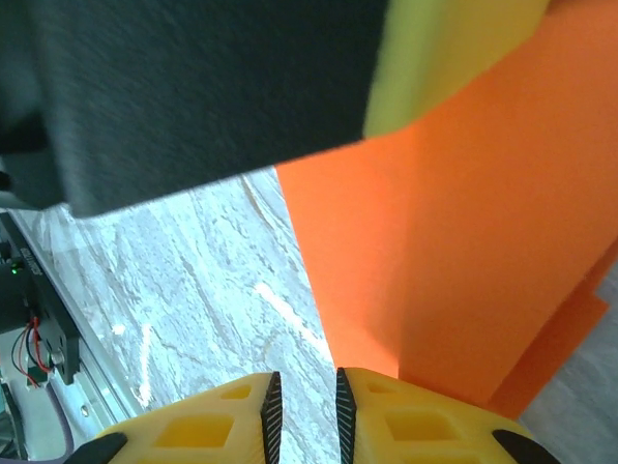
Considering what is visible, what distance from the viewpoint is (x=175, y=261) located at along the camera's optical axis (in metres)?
0.177

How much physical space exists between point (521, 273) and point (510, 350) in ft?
0.054

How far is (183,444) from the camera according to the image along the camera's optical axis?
0.070m

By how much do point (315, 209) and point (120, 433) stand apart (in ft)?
0.228

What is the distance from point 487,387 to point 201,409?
0.197ft

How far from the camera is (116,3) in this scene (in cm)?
3.3

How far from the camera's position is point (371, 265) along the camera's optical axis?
0.102 metres

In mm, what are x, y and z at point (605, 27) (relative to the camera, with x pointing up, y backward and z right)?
(32, -63, 46)

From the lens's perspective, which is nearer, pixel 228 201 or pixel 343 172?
pixel 343 172

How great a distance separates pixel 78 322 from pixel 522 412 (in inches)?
12.83

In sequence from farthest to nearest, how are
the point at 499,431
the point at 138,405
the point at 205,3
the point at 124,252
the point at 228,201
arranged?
the point at 138,405
the point at 124,252
the point at 228,201
the point at 499,431
the point at 205,3

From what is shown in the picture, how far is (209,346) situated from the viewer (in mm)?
171

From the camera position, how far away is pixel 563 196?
7.1 centimetres

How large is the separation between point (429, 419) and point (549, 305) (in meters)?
0.031

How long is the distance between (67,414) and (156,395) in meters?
0.250

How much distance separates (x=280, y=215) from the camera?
0.405 feet

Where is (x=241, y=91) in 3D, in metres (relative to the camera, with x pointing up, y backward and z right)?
(0.013, -0.038, -0.006)

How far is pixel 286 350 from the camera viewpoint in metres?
0.135

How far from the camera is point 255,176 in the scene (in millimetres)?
128

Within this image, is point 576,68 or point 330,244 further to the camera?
point 330,244

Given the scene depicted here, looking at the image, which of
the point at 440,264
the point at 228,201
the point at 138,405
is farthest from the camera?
the point at 138,405

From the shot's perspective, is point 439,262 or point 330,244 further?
point 330,244

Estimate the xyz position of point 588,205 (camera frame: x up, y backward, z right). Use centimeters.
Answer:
(0.5, -6.9, 4.8)
